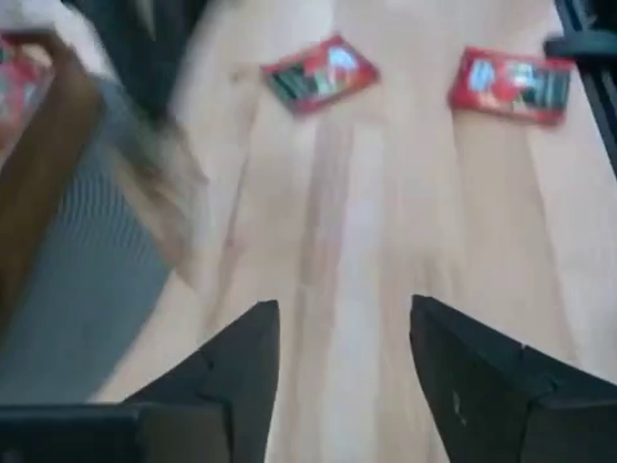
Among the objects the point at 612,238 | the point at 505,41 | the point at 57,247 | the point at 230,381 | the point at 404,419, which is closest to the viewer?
the point at 230,381

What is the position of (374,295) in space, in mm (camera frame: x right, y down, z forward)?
(36, 35, 226)

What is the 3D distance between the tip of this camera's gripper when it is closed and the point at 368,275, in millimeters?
126

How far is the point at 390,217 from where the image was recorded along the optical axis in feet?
0.824

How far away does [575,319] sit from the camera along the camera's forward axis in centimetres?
20.8

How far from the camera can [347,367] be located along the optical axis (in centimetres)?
20.7

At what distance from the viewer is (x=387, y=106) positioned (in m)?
0.303

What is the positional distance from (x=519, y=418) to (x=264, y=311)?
55 mm

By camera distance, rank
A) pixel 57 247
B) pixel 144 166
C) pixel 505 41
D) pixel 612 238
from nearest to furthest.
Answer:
pixel 612 238 < pixel 57 247 < pixel 144 166 < pixel 505 41

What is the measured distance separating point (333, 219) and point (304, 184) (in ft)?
0.111

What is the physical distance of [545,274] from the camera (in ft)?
0.729

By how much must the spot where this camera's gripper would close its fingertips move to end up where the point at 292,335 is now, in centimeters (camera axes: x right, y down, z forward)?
(-1.7, 3.4, 10.9)

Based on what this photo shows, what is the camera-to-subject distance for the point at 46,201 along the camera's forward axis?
0.896 ft

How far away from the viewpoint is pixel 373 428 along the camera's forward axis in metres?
0.191

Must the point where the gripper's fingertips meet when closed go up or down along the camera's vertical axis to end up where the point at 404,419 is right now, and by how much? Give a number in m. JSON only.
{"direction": "down", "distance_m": 0.067}

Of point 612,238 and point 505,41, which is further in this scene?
point 505,41

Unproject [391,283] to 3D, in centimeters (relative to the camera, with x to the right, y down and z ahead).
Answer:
(4.5, 2.9, 22.9)

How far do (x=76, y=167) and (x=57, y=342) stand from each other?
13.3cm

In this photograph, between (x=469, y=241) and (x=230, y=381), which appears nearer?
(x=230, y=381)

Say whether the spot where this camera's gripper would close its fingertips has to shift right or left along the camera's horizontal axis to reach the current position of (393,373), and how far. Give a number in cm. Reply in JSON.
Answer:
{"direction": "right", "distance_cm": 3.3}

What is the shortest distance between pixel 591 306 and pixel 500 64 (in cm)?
18.7

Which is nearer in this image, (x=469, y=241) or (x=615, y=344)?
(x=615, y=344)

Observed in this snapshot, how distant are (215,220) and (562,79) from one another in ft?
0.850

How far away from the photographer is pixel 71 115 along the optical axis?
0.976 ft

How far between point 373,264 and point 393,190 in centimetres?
5.4

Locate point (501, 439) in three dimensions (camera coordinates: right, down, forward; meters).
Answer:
(0.031, 0.033, 0.065)

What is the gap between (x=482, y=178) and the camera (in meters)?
0.260
